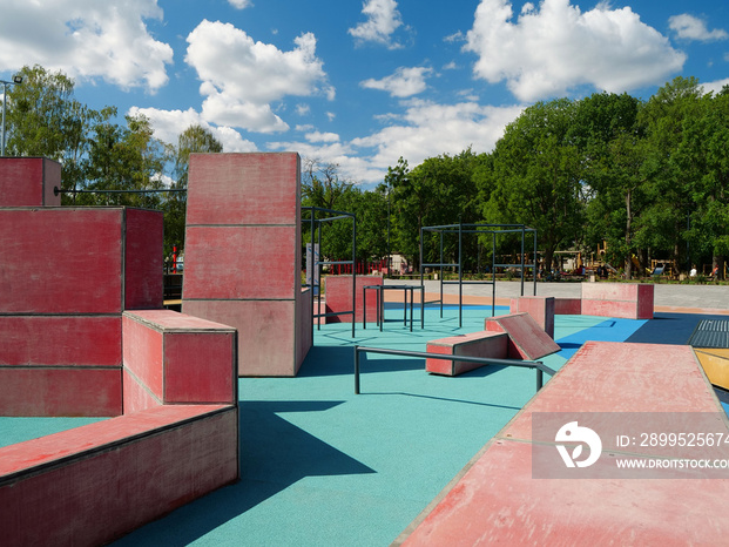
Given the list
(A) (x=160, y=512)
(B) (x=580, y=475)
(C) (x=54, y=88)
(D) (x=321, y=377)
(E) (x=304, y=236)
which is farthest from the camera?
(E) (x=304, y=236)

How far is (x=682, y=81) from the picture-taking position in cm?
6207

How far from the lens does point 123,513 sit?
3.23 meters

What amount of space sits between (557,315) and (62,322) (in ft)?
54.8

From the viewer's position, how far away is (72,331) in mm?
5964

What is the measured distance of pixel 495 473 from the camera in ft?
6.70

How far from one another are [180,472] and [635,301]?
1710 cm

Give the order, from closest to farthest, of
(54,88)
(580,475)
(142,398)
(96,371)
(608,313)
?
(580,475) → (142,398) → (96,371) → (608,313) → (54,88)

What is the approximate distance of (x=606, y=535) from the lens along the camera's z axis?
1605 mm

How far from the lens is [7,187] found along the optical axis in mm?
7603

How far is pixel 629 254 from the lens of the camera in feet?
145

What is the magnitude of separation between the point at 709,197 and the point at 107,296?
152ft

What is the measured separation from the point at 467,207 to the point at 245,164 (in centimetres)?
4849

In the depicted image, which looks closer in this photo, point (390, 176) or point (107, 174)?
point (107, 174)

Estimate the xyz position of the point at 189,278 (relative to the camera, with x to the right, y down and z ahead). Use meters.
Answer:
(-2.89, 0.09, 8.23)

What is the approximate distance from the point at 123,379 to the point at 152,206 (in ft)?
90.3

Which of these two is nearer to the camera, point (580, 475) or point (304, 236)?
point (580, 475)

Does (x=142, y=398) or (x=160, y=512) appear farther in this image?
(x=142, y=398)

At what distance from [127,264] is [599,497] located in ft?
18.6

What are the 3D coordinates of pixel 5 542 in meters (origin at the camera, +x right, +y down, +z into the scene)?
(-1.93, 1.45, 2.64)

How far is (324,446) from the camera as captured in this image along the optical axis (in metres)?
4.84

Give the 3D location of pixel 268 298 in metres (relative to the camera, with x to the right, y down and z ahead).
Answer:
(-1.59, 0.42, 8.24)

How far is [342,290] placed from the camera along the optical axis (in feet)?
51.5
